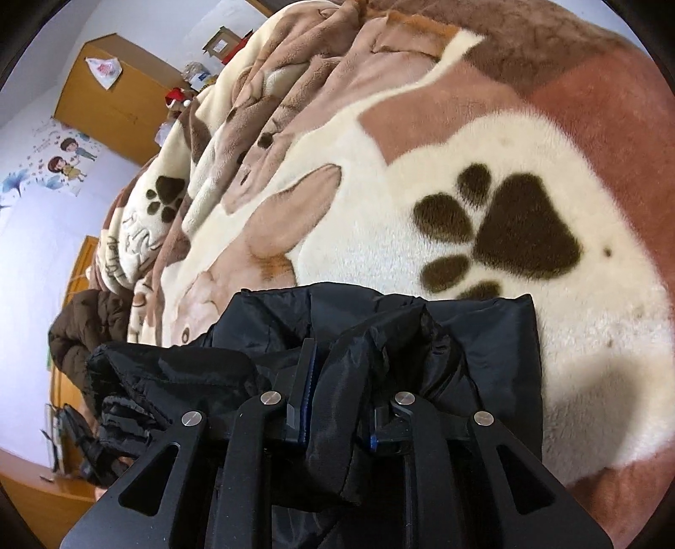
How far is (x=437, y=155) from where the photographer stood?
0.180m

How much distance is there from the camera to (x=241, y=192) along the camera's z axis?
0.407 m

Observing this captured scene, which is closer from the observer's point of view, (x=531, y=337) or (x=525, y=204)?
(x=531, y=337)

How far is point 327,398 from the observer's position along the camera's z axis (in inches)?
3.44

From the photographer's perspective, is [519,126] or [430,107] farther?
[430,107]

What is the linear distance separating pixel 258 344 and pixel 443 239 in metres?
0.151

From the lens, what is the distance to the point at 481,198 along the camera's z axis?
0.496 feet

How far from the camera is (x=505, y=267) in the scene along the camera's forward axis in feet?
0.438

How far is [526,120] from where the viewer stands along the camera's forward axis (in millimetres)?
123

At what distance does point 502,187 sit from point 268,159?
331mm

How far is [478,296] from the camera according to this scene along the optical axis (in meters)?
0.144

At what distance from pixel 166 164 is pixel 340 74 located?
1.433 ft

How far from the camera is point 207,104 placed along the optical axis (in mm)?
439

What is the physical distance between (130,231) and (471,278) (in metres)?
0.798

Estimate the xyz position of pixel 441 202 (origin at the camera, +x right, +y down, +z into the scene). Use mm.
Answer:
(77, -59, 171)

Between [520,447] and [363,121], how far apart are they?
12.18 inches

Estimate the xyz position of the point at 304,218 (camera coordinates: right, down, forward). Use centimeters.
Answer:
(-3.3, -6.8, 26.4)

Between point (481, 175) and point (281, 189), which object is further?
point (281, 189)

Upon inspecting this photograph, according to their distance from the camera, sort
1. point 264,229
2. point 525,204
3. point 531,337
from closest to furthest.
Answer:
point 531,337, point 525,204, point 264,229

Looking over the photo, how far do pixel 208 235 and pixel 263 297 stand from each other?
340 millimetres

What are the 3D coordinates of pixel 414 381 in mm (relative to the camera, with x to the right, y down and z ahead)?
(37, 47, 113)

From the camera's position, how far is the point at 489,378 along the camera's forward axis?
0.110 metres

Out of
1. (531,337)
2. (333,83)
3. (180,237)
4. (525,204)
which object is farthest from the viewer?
(180,237)
